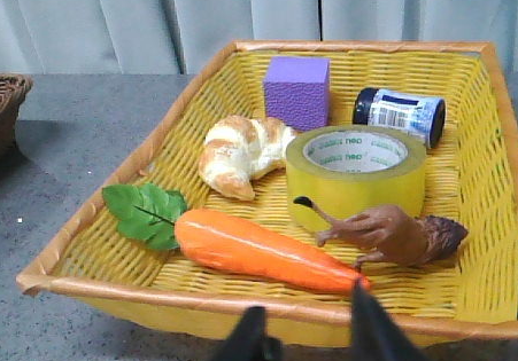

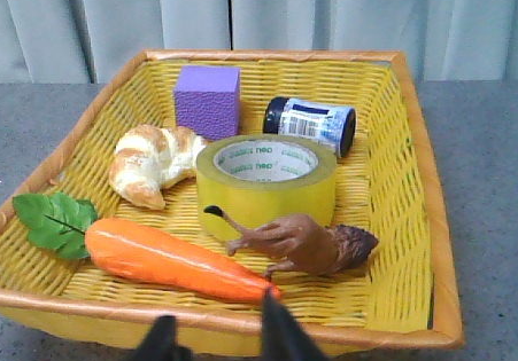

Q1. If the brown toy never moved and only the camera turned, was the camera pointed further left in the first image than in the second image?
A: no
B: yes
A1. B

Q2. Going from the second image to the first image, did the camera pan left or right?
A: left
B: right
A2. A

